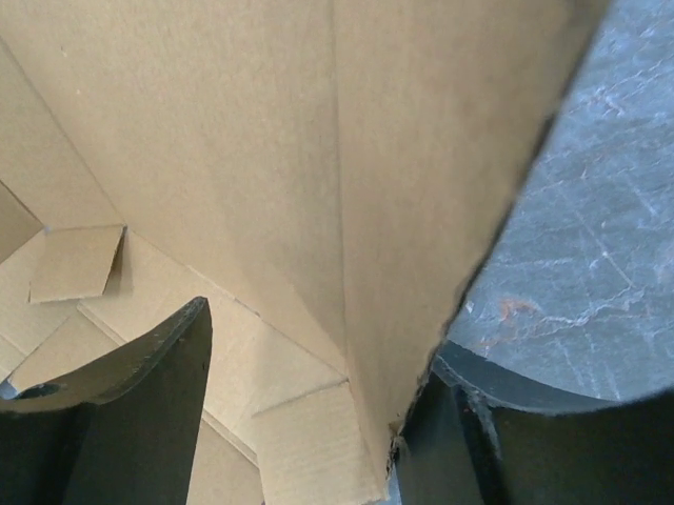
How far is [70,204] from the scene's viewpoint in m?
0.27

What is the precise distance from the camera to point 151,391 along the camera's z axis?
8.4cm

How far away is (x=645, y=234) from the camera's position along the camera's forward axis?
24.4cm

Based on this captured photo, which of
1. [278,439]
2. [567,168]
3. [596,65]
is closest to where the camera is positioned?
[278,439]

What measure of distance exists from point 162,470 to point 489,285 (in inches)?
7.74

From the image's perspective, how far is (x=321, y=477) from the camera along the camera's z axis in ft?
0.73

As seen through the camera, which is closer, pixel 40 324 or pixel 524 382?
pixel 524 382

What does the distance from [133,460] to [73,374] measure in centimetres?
2.2

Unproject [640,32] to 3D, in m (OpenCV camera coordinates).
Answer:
(0.185, -0.135, 0.294)

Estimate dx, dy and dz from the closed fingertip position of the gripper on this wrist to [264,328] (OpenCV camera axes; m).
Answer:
(-0.027, 0.027, 0.112)

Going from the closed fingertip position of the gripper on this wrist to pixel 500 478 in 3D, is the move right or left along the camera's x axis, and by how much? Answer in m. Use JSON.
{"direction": "right", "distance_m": 0.036}

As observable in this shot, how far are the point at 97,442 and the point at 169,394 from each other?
0.03 m

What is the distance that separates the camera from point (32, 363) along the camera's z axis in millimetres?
278

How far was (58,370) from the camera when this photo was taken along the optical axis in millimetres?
272

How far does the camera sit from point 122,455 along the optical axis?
0.07 meters

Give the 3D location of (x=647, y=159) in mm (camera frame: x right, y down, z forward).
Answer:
(167, -50, 260)

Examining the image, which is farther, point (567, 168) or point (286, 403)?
point (567, 168)

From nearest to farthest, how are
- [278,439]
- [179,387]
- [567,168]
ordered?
[179,387] → [278,439] → [567,168]

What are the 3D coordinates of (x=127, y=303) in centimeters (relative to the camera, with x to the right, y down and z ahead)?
(-13.6, 3.3, 28.3)

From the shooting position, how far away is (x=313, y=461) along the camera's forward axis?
22.7 cm

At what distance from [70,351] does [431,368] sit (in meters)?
0.27

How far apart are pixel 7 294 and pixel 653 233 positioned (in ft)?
1.23

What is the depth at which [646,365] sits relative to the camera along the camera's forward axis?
0.723ft

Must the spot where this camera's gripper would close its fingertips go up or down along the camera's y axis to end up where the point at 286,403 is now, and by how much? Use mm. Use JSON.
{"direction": "down", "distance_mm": 63}

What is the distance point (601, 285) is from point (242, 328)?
0.19 metres

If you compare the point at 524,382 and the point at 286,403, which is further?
the point at 286,403

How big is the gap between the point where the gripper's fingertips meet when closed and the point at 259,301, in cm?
9.8
